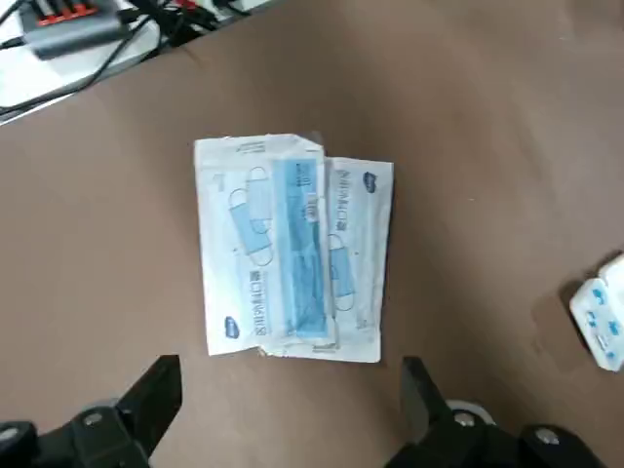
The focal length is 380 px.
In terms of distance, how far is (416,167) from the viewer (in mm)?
489

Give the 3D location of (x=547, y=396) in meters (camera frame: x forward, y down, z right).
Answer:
(0.517, 0.217, 0.322)

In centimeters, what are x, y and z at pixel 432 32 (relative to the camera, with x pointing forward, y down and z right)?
(49.7, -27.4, 15.7)

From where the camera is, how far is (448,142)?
19.58 inches

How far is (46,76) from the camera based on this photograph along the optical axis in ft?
1.405

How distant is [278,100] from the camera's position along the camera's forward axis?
0.459 metres

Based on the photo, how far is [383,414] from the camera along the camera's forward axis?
0.473 meters

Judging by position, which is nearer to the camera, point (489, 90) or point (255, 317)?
point (255, 317)

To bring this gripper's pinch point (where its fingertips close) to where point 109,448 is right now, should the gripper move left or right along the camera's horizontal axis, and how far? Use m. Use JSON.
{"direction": "left", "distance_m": 0.035}

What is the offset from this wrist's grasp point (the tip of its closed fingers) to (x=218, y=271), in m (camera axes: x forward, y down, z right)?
(0.275, -0.014, -0.100)

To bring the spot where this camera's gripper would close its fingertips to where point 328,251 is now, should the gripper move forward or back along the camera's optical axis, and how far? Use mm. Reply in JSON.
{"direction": "forward", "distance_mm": 286}

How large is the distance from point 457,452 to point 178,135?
0.437m

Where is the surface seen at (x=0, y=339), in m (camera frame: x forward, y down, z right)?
(0.401, 0.107, -0.334)

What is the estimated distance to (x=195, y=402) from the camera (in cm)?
43.4

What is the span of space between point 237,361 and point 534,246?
42.3cm

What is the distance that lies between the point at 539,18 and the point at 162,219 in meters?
0.577

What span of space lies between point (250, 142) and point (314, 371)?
0.284 metres

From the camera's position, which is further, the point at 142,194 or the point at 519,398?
the point at 519,398

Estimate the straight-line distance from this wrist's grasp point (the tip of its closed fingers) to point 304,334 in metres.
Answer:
0.284

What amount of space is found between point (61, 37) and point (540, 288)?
26.51 inches

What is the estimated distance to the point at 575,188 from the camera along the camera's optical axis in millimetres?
531

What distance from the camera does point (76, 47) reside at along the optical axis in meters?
0.433

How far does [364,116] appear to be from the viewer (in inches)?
18.80

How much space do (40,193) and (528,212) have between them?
0.605m

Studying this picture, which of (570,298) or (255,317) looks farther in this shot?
(570,298)
